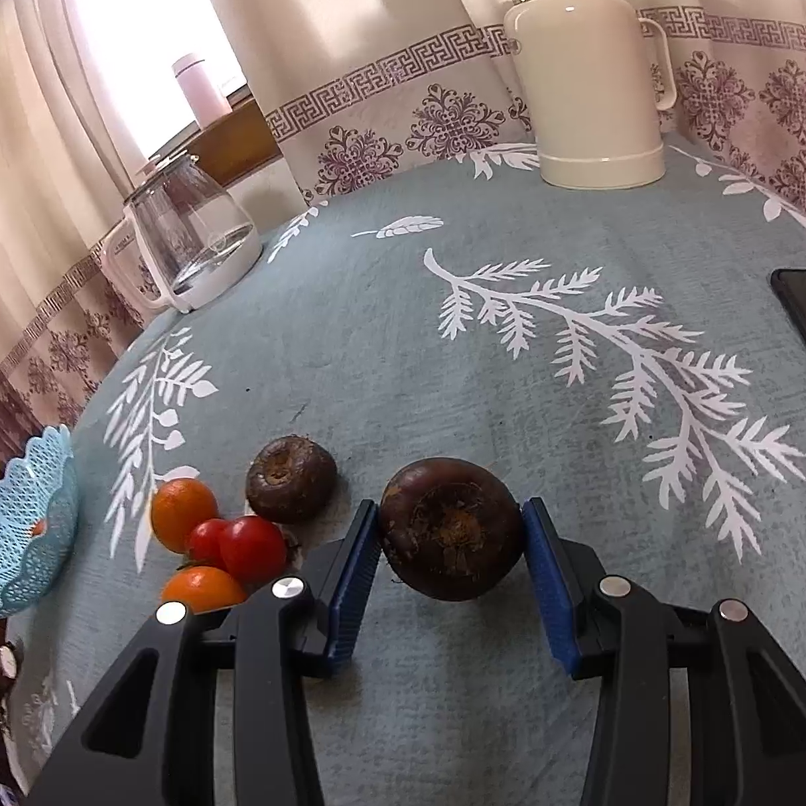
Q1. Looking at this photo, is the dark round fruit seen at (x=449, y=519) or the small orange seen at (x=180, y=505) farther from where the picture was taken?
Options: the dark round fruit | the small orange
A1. the small orange

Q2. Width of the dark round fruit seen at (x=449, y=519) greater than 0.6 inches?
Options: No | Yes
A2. Yes

